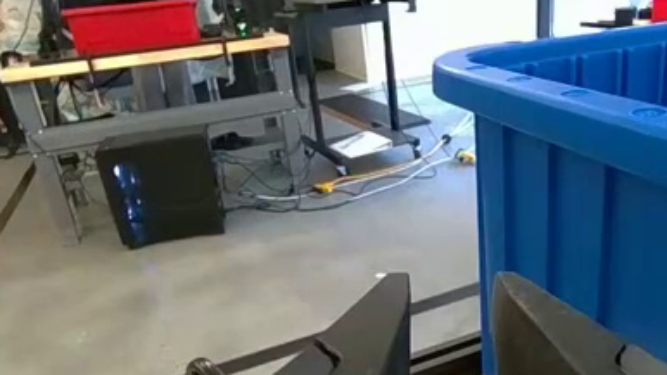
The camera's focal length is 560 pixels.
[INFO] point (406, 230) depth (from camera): 8.4 ft.
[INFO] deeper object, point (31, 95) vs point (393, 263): Point (31, 95).
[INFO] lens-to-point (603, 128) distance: 0.5 ft.
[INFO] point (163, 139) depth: 8.7 ft.
